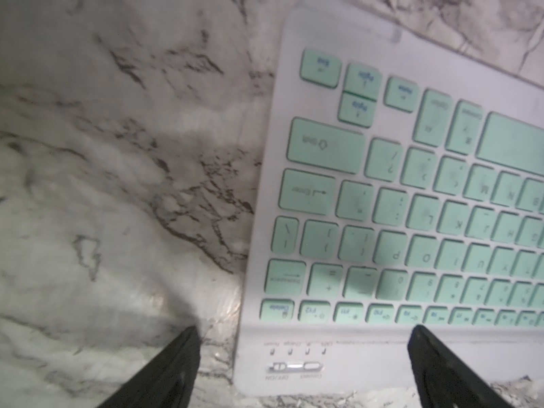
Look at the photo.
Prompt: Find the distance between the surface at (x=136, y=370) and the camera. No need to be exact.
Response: 76mm

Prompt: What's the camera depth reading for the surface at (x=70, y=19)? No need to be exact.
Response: 75mm

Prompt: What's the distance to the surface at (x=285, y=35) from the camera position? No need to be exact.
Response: 78mm

